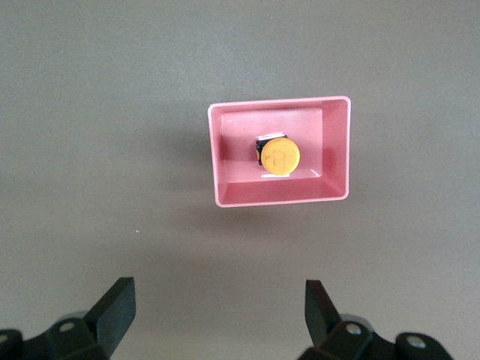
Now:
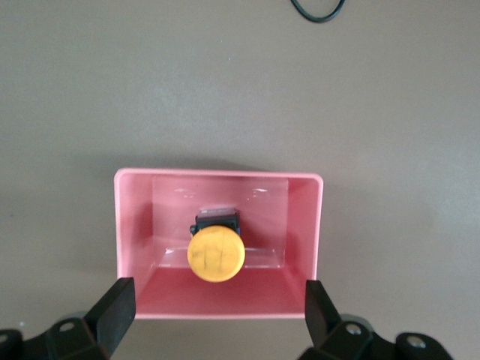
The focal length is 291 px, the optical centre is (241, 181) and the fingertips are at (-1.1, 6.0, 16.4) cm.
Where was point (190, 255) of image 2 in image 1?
[263, 158]
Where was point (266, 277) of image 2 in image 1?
[310, 181]
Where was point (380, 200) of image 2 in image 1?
[394, 120]
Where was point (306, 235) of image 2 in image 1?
[339, 146]
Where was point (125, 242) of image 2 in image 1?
[216, 157]
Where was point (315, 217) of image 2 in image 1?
[346, 131]
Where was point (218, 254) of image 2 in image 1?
[282, 156]
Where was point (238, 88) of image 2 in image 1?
[279, 40]
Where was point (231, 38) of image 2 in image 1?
[271, 1]
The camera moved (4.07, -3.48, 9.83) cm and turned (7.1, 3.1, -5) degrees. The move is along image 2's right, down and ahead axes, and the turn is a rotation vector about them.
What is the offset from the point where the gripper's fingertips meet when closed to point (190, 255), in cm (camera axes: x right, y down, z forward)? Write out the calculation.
Same point in image 1: (263, 158)
Lens distortion: small
With the camera's turn undone = (263, 158) rotated by (-7.1, -3.1, 5) degrees = (248, 195)
Shift in y = 195 − 255 = -60 px
Pixels from centre = 195 − 181 = 14 px
Depth = (focal length × move down − pixels from centre × move ahead) / shift = (291 × (-3.48) − 14 × 9.83) / (-60) = (-1012.68 − 137.62) / (-60) = -1150.3 / (-60) = 19.2 cm
Right of the camera = (x − centre x) × depth / focal length = (190 − 241) × 19.2 / 291 = -3.4 cm
Down from the camera = (y − centre y) × depth / focal length = (255 − 181) × 19.2 / 291 = 4.9 cm
From the fingertips = (right, down, depth) − fingertips = (-3.4, 4.9, 19.2) − (-1.1, 6.0, 16.4) = (-2.3, -1.1, 2.8) cm
Between the fingers? no
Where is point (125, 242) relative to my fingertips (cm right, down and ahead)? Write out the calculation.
Same point in image 1: (216, 157)
Lens distortion: small
With the camera's turn undone = (216, 157) rotated by (-7.1, -3.1, 5) degrees = (201, 190)
Shift in x = 201 − 125 = 76 px
Pixels from centre = 201 − 241 = -40 px
Depth = (focal length × move right − pixels from centre × move ahead) / shift = (291 × 4.07 − (-40) × 9.83) / 76 = (1184.37 − (-393.2)) / 76 = 1577.57 / 76 = 20.8 cm
Right of the camera = (x − centre x) × depth / focal length = (125 − 241) × 20.8 / 291 = -8.3 cm
Down from the camera = (y − centre y) × depth / focal length = (242 − 181) × 20.8 / 291 = 4.4 cm
From the fingertips = (right, down, depth) − fingertips = (-8.3, 4.4, 20.8) − (-1.1, 6.0, 16.4) = (-7.2, -1.6, 4.4) cm
Between the fingers? no
